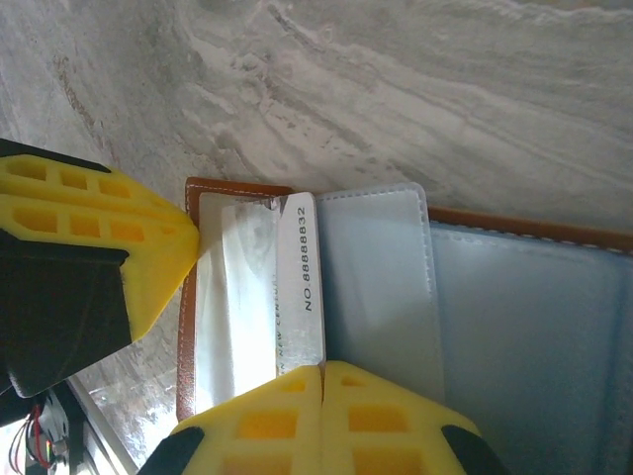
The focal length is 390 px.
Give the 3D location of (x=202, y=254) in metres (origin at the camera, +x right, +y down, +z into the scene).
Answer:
(-0.043, 0.006, 0.143)

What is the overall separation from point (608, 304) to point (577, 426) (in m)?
0.023

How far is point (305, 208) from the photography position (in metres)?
0.095

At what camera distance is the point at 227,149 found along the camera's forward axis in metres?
0.134

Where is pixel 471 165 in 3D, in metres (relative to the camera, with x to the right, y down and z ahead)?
(0.032, -0.015, 0.080)

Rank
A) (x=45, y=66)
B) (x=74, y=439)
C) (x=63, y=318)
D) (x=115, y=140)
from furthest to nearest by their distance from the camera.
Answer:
(x=74, y=439)
(x=45, y=66)
(x=115, y=140)
(x=63, y=318)

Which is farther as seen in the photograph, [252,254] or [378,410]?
[252,254]

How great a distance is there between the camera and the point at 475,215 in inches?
3.16

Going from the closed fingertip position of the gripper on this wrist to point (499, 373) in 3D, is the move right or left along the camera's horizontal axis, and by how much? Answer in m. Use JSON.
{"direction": "right", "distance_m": 0.035}

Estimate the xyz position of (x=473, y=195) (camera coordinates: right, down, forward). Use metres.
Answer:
(0.033, -0.009, 0.081)

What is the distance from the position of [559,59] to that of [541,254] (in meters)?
0.035

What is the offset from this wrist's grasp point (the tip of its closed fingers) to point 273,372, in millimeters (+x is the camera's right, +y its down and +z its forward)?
(-14, 4, 19)

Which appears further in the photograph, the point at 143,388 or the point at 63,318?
the point at 143,388

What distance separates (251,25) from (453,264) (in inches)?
3.73

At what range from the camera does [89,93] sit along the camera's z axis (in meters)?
0.209

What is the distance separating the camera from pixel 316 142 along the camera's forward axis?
10.7 cm

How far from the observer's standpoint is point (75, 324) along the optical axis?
0.110m

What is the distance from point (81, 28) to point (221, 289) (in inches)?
6.87

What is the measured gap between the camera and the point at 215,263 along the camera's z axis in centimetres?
13.8

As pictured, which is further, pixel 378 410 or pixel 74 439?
pixel 74 439

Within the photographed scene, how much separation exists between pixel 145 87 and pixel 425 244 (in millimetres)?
145

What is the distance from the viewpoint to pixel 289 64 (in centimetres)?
11.1

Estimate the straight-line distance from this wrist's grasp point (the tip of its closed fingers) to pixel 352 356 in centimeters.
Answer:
1.0

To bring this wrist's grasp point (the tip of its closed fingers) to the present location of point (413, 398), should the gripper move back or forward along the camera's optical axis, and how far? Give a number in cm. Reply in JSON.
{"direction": "back", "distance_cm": 2.0}

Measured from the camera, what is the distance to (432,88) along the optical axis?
0.275 ft

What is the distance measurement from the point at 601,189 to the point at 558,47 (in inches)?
1.03

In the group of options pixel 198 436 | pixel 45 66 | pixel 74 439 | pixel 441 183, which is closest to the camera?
pixel 198 436
